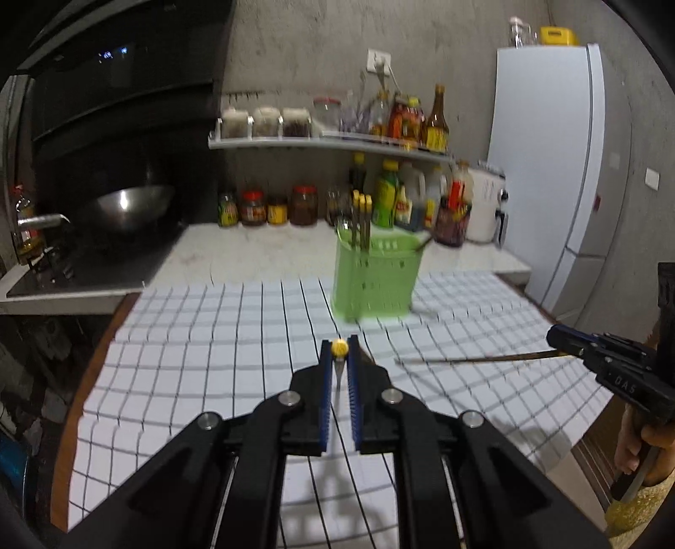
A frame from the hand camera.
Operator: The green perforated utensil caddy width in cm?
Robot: About 13.7 cm.
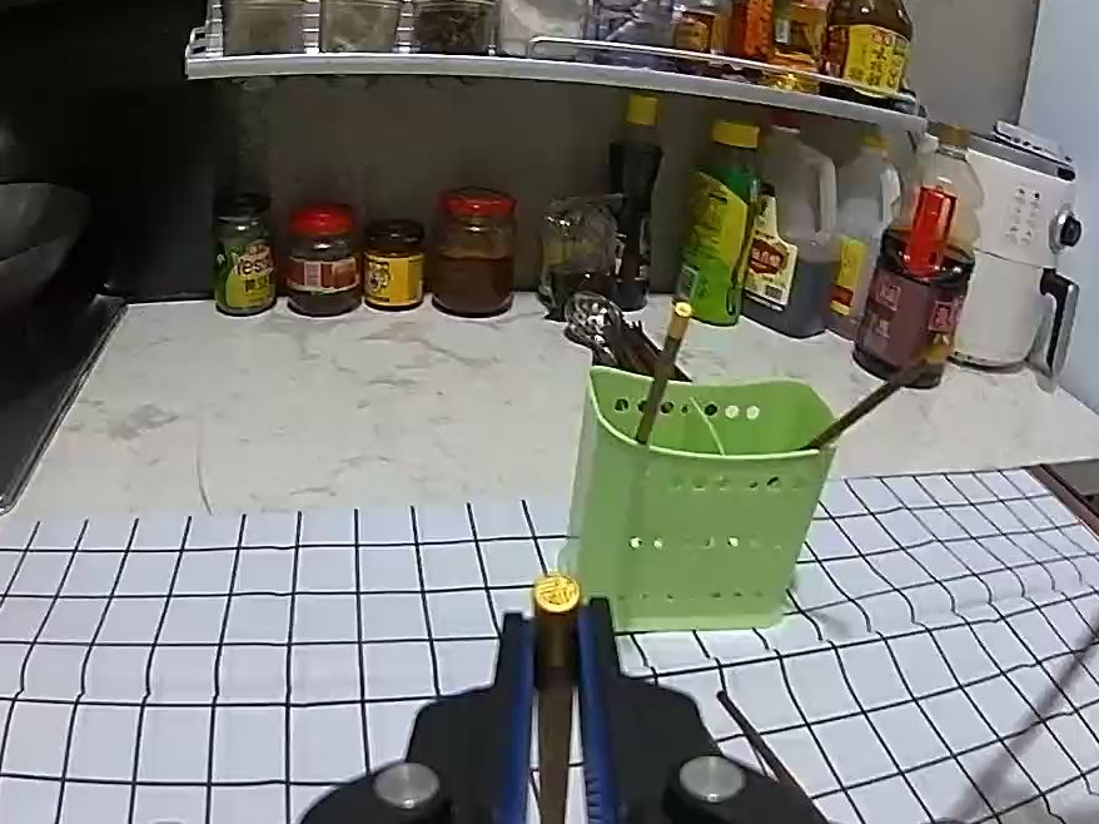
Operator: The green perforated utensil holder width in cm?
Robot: About 13.8 cm.
